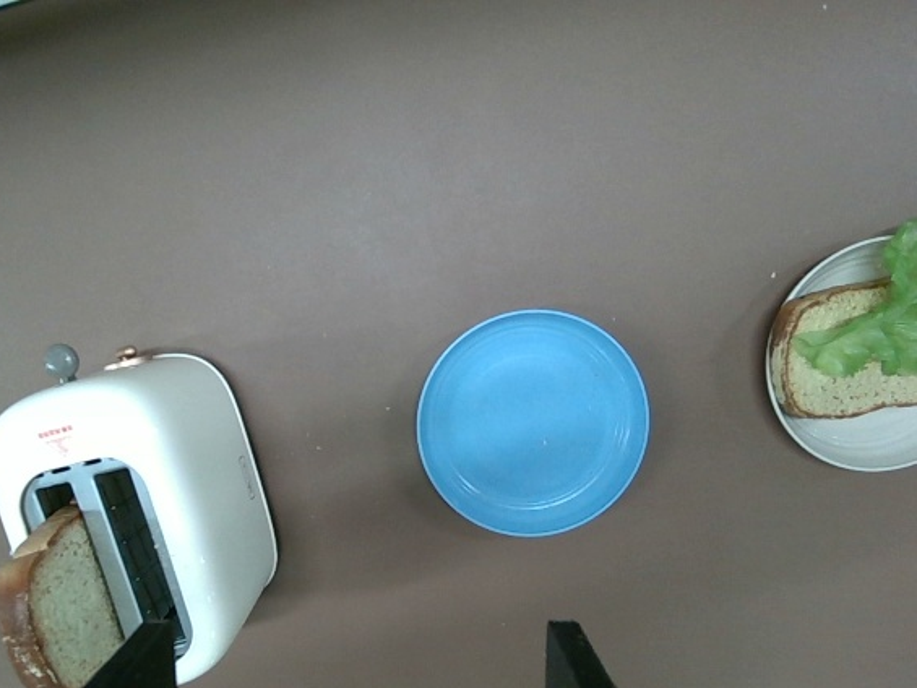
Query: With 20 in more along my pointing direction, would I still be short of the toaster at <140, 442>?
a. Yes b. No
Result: b
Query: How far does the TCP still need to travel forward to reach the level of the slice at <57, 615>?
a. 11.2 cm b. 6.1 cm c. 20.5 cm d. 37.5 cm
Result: c
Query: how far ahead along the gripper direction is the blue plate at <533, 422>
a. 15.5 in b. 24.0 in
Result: a
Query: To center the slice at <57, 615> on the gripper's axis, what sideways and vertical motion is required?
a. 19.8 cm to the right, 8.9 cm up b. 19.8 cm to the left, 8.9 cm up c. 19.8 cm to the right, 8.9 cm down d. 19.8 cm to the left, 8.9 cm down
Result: d
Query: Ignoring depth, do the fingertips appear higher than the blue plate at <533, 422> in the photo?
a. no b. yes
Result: a
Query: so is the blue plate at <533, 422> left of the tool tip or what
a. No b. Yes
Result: a
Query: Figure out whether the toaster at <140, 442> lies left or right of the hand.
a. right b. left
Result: b
